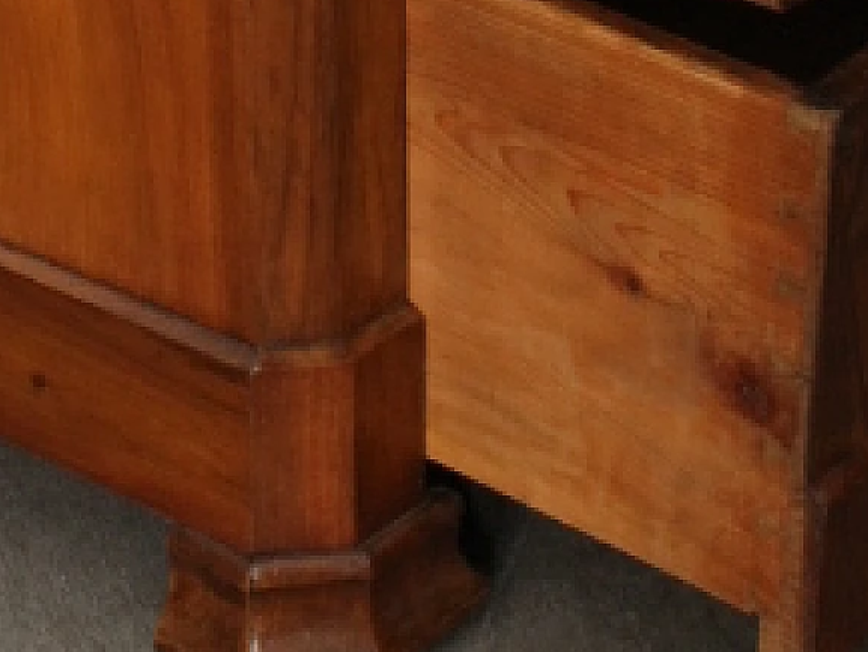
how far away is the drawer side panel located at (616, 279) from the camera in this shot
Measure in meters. ~2.242 meters
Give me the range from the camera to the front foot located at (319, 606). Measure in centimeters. ~233.3 centimeters
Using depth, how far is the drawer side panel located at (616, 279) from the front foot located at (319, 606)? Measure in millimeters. ~221 millimeters
